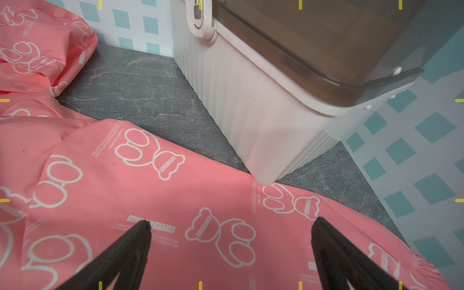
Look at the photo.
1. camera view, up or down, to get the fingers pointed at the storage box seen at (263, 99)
up
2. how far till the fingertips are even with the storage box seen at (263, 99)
0.093 m
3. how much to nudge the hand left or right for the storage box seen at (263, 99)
right 0.031 m
